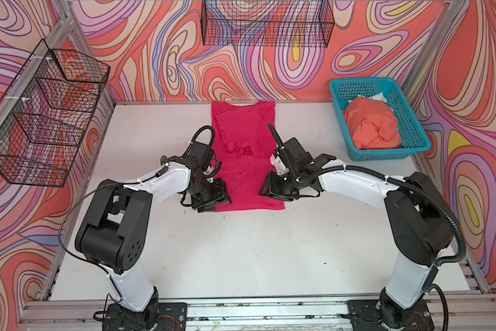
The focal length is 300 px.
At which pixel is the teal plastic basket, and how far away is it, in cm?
(341, 92), 120.6 cm
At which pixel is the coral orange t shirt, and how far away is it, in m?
(372, 125), 1.071 m
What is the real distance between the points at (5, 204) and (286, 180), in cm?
68.5
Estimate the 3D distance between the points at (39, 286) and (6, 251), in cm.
17.7
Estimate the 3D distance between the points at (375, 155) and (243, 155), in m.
0.448
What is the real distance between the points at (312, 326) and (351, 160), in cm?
53.5
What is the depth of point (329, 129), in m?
1.151
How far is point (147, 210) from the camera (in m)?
0.504
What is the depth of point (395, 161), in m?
1.065
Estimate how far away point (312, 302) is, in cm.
78.2
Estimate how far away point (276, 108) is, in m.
1.224
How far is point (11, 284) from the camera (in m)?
0.724
